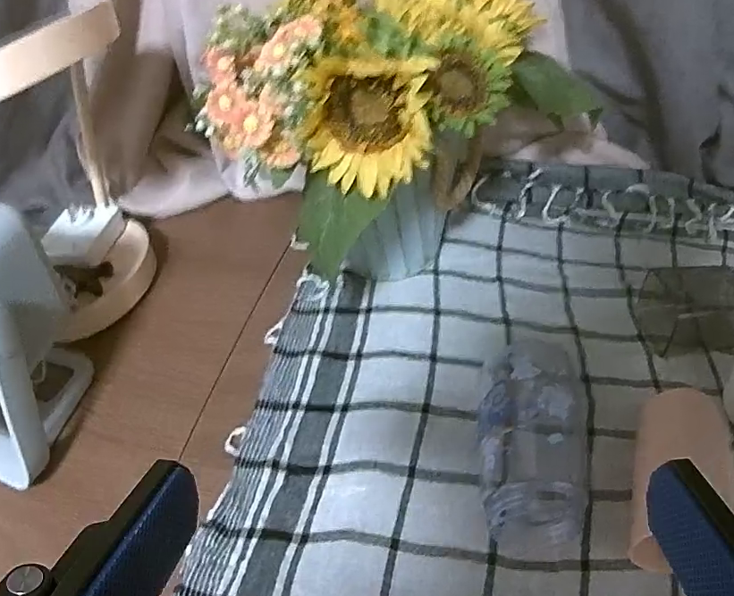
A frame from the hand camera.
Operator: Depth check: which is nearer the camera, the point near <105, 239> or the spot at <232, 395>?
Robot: The spot at <232, 395>
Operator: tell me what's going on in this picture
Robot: a robot gripper is reaching over a fringed cloth on a wooden surface, with a clear container and a tan cylinder lying on it and a bunch of flowers in a pale ribbed pot behind.
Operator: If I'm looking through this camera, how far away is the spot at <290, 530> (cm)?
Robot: 33 centimetres
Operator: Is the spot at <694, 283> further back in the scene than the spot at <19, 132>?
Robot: No
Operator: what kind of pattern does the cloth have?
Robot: dark checked lines on white
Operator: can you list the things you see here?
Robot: there's a vase of sunflowers and orange flowers, a clear plastic bottle or jar, a tan cylinder, a smoky see-through container, a checked cloth, a round-based wooden stand and a pale plastic object on the left.
